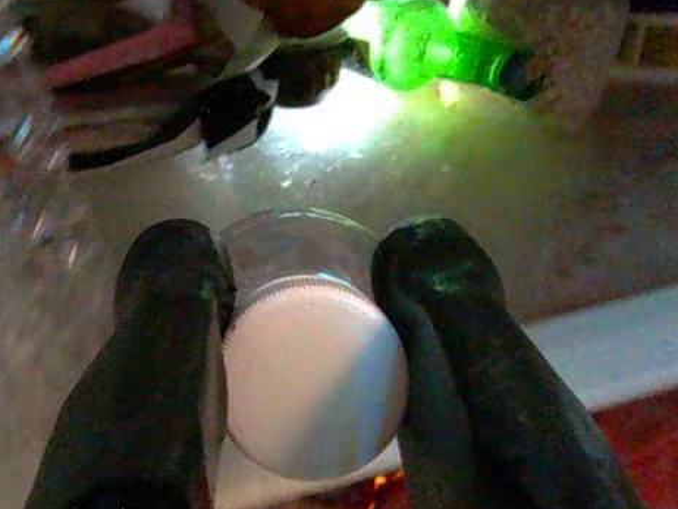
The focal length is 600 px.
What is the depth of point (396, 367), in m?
0.080
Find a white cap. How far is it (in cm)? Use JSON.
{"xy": [313, 352], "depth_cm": 8.0}
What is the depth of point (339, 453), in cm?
8.0
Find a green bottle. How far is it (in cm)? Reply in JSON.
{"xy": [414, 40], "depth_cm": 38.9}
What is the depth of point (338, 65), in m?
0.401
